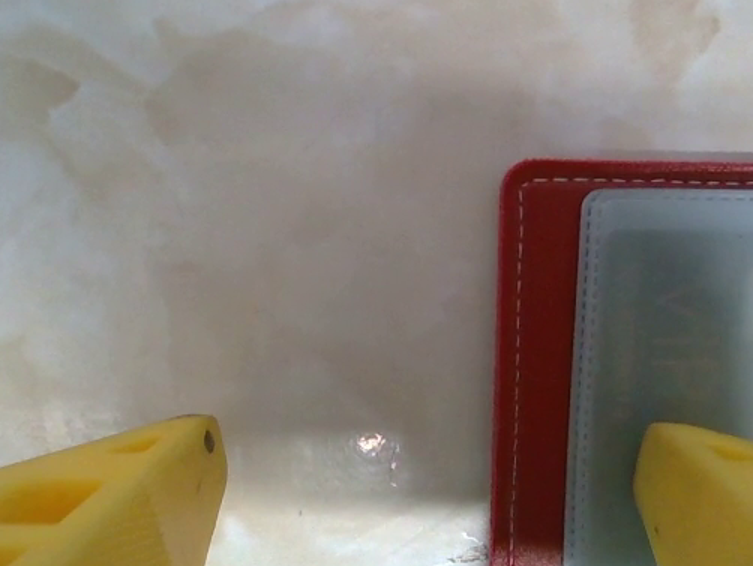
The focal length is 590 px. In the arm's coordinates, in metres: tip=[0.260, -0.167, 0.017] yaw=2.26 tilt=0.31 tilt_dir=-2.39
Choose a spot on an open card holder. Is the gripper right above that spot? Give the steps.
Open card holder: pixel (536, 319)
Where the gripper would land: (434, 423)
Gap right in the image ≈ 0.017 m
Gap up in the image ≈ 0.020 m
Image right, in the arm's axes = (cos(yaw), sin(yaw)) = (cos(2.26), sin(2.26)) = (-0.636, 0.772)
Image up, in the arm's axes = (-sin(yaw), cos(yaw)) = (-0.772, -0.636)
Move = gap right · image right + gap up · image up = 0.017 · (-0.636, 0.772) + 0.020 · (-0.772, -0.636) = (-0.026, 0.000) m
Goal = tip + move = (0.260, -0.167) + (-0.026, 0.000) = (0.234, -0.167) m
Distance to move = √((-0.026)² + 0.000²) = 0.026 m
Lined up (within 0.02 m)? 0.026 ≥ 0.02, so no
